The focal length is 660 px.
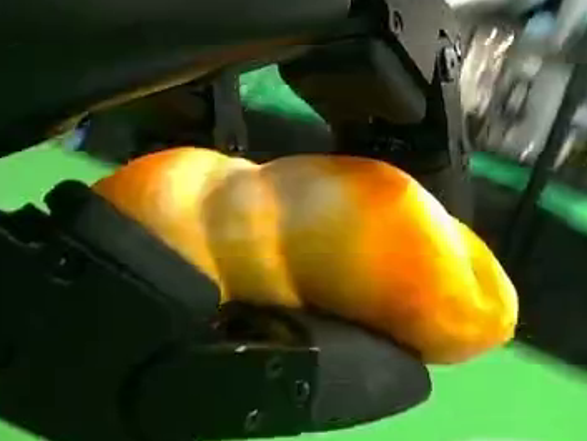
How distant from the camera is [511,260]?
98.3cm

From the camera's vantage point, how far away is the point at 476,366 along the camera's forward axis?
0.47 meters

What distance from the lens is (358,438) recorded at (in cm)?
32.0

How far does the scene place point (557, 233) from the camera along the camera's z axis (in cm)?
96.9
